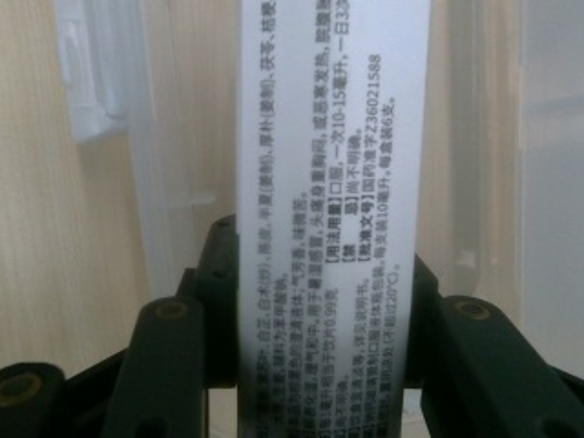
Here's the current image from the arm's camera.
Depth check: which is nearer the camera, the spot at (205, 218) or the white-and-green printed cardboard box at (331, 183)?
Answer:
The white-and-green printed cardboard box at (331, 183).
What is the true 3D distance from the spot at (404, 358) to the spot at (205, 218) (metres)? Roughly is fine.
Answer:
0.17 m.
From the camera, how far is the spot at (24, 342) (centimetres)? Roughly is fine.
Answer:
23 cm.
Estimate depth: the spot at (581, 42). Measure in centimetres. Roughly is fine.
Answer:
26 cm.
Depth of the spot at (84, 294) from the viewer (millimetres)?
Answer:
229 mm.
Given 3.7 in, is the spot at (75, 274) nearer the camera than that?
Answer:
No.
